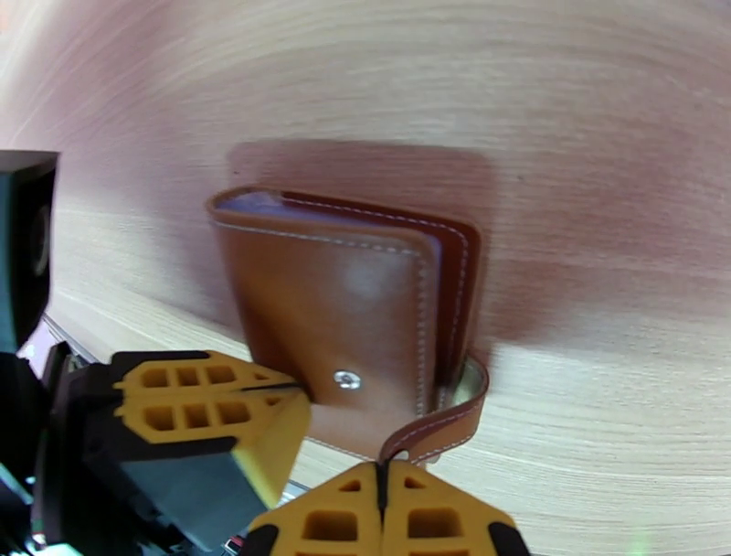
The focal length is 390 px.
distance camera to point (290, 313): 109 millimetres
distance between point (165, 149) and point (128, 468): 111 millimetres
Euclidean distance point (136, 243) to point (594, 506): 251 millimetres
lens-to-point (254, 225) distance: 96 millimetres
